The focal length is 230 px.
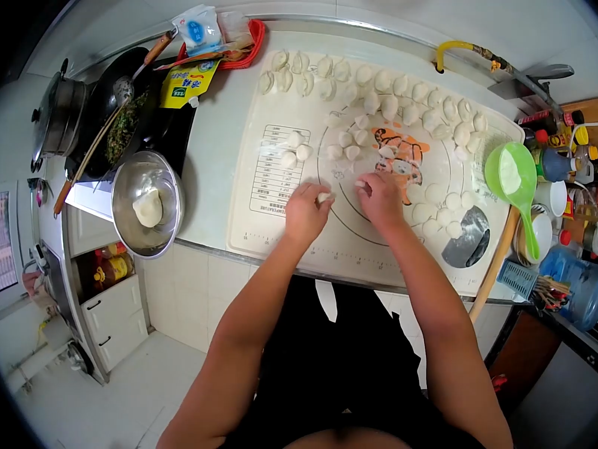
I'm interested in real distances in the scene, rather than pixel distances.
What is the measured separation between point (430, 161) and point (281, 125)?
33.9 centimetres

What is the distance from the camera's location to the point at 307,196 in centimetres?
40.4

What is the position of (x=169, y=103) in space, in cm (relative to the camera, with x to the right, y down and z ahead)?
(-28.5, -25.8, 38.6)

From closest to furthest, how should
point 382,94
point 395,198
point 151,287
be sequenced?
point 395,198 < point 382,94 < point 151,287

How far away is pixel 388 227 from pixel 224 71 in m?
0.528

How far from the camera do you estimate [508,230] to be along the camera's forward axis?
1.328ft

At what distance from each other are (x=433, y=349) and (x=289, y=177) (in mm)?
426

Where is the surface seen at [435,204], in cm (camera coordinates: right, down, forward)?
(30.5, -4.6, 44.6)

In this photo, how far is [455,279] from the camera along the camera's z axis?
471 millimetres

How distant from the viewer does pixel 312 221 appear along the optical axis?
1.339 feet

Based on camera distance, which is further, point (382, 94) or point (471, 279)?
point (471, 279)

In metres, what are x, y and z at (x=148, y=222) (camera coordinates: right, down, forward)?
(-0.393, -0.008, 0.501)

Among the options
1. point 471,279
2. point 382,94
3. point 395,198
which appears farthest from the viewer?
point 471,279

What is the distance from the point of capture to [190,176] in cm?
51.7

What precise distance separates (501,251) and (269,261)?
0.574 meters

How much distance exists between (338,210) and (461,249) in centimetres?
32.4

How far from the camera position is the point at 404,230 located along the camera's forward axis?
372 millimetres

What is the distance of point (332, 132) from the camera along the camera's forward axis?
0.454 meters

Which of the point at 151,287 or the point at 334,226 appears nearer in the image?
the point at 334,226

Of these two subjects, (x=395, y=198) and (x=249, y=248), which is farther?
(x=249, y=248)

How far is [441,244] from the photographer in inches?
18.13

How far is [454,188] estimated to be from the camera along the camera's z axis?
17.08 inches

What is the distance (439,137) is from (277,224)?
0.418 metres
